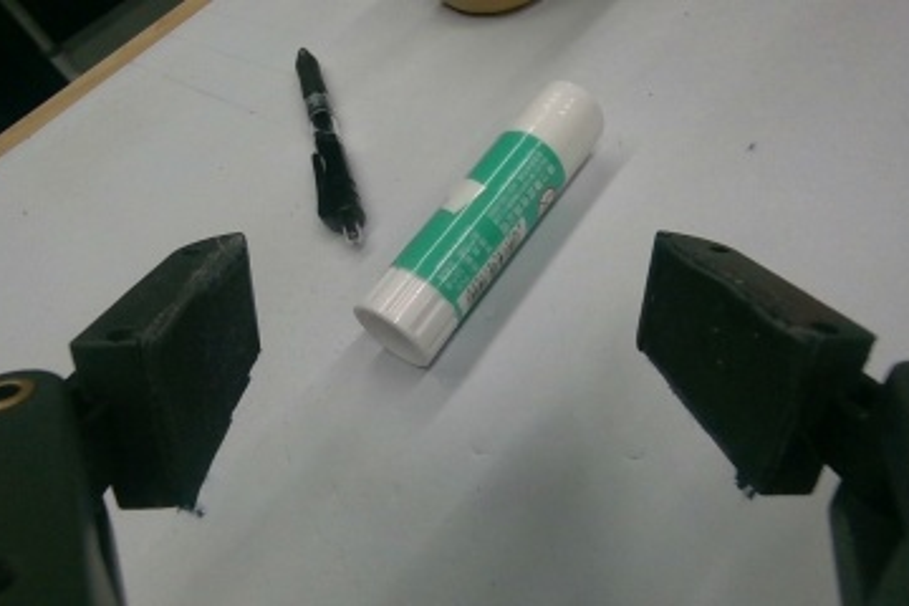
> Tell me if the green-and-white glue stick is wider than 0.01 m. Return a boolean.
true
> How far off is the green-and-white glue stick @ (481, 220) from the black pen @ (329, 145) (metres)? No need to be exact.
approx. 0.09 m
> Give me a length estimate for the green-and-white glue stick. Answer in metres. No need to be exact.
approx. 0.10 m
